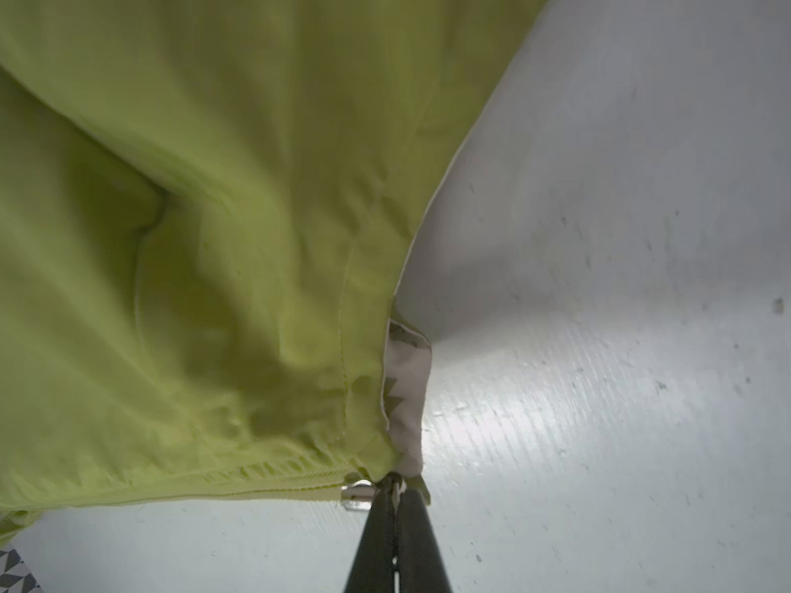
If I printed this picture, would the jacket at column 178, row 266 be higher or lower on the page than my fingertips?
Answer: higher
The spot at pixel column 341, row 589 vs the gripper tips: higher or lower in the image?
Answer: lower
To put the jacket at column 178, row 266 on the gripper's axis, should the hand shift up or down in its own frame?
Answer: up
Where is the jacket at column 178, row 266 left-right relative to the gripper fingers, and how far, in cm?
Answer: left: 7 centimetres
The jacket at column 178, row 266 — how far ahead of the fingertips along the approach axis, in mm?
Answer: around 58 millimetres
